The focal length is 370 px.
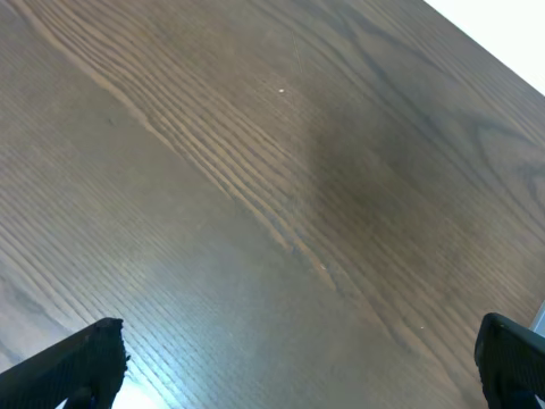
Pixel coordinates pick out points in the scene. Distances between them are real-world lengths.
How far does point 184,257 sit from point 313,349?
0.15 meters

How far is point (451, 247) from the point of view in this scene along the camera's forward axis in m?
0.39

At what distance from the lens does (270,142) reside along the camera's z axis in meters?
0.40

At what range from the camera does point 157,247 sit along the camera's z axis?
1.197ft

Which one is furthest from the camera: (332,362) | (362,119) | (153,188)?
(362,119)

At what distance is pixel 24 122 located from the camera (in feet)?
1.26

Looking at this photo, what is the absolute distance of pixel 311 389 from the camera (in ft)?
1.13

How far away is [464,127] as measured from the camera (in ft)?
1.38

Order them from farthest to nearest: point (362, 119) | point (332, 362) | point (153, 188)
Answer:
point (362, 119), point (153, 188), point (332, 362)

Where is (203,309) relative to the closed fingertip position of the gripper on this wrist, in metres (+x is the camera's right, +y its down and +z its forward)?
(-0.069, 0.066, 0.259)

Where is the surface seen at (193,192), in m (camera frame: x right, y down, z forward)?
(-0.080, -0.012, 0.380)

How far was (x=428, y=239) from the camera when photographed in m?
0.39

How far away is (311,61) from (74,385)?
412 mm

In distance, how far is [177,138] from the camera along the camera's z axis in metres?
0.39

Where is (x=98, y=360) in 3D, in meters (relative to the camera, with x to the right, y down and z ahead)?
(-0.040, 0.036, 0.085)

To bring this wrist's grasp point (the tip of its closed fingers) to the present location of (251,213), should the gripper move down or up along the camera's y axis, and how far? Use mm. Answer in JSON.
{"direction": "up", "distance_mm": 25}

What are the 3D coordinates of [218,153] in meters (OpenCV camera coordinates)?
(-0.056, -0.053, 0.391)

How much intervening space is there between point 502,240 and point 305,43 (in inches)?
12.42

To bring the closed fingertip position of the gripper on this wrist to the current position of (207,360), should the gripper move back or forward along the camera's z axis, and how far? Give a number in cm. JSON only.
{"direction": "forward", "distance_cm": 24.9}

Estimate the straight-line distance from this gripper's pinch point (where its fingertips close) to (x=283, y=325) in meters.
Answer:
0.27

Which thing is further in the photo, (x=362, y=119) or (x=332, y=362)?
(x=362, y=119)

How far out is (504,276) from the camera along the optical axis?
383 mm

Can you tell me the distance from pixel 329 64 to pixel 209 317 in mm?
307

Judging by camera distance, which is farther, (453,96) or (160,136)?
(453,96)

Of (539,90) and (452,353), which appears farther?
(539,90)

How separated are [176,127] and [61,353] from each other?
0.34 m

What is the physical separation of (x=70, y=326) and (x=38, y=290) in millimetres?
46
